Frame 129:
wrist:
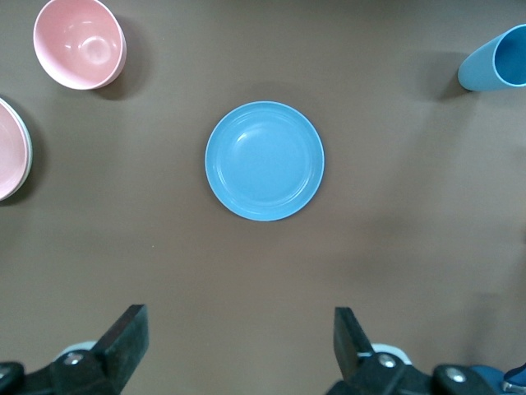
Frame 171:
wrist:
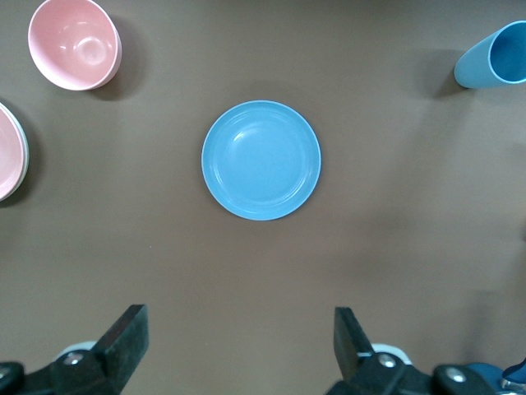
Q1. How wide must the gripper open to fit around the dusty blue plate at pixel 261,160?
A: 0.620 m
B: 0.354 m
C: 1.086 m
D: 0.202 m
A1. D

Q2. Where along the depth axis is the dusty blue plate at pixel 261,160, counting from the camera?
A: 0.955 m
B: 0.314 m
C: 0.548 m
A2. C

